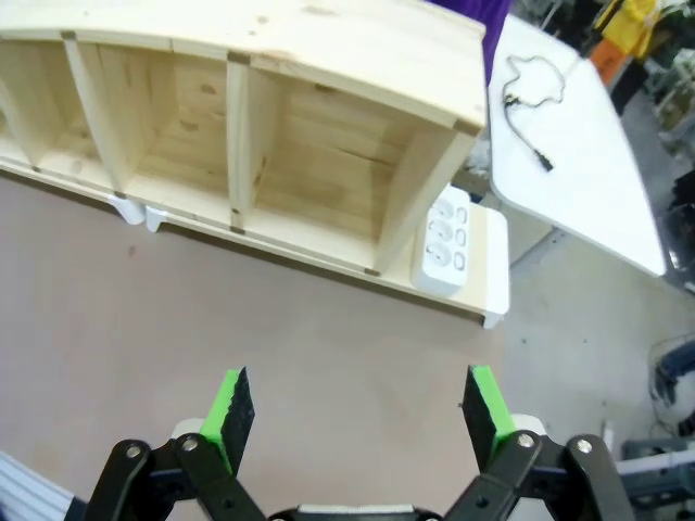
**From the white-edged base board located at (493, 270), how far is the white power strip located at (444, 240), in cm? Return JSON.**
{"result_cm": 11.3}

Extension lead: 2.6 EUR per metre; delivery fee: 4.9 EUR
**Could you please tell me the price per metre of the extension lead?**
2.6 EUR per metre

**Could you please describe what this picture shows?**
A black and green gripper is held over a plain floor in front of a light wooden shelf unit with a white power strip at its end, with a white table beside it.

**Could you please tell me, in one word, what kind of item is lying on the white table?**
Cable

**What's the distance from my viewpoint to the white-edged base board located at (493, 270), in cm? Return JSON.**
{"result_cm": 59.3}

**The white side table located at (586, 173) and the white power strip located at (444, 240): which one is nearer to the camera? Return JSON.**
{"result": "white power strip"}

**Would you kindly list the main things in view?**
There is a wooden shelf with open compartments, a white power strip, a white table with a cable on it, and a black gripper with green parts.

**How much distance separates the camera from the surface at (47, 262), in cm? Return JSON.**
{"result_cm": 47.6}

